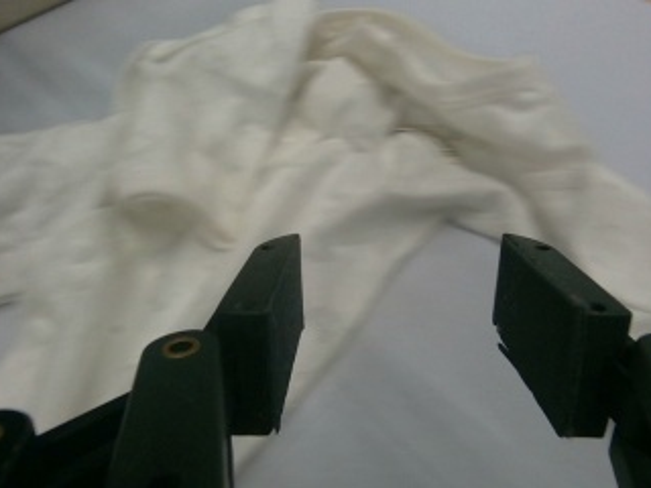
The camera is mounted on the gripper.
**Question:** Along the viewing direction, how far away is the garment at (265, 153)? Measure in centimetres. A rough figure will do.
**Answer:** 23 cm

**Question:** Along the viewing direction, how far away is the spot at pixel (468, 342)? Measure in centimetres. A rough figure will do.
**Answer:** 16 cm

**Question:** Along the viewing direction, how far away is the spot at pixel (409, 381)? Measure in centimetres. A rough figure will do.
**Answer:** 16 cm

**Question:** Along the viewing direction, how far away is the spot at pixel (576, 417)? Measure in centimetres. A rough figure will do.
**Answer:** 7 cm

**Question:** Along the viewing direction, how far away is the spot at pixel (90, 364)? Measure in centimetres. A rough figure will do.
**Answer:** 18 cm

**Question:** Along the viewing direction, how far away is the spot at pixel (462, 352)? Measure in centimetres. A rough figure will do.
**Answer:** 16 cm

